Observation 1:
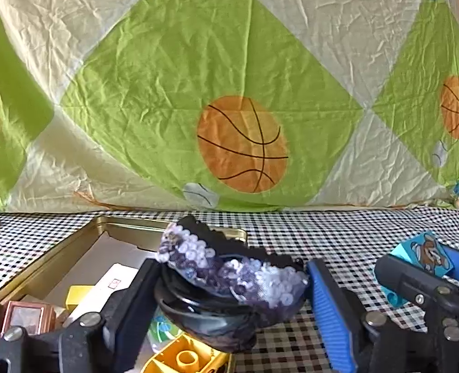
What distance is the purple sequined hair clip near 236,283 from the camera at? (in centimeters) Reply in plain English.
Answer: Close to 10.6 cm.
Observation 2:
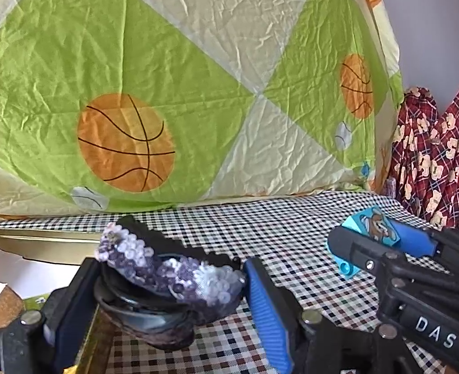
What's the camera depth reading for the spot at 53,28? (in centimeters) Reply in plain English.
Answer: About 29.8 cm from the camera.
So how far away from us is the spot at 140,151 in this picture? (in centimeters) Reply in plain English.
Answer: The camera is 41.3 cm from the spot at 140,151.
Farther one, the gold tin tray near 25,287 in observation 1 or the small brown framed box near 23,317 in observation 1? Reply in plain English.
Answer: The gold tin tray, I'd say.
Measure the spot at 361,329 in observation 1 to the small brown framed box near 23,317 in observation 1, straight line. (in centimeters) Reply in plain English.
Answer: Somewhere around 22.0 cm.
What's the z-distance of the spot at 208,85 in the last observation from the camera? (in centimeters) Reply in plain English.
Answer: It's 43.8 cm away.
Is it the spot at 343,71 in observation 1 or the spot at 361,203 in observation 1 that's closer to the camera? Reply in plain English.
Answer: Going with the spot at 343,71 in observation 1.
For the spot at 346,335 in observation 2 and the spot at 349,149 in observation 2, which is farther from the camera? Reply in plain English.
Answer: It's the spot at 349,149 in observation 2.
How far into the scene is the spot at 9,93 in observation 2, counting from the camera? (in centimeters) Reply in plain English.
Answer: It's about 29.2 cm away.
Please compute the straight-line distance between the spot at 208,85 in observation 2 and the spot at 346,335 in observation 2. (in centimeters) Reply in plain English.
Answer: They're about 42.8 cm apart.
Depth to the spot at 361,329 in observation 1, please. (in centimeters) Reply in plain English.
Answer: Approximately 6.9 cm.
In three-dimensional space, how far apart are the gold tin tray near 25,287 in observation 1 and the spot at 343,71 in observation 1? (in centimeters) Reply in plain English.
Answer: Just about 55.3 cm.
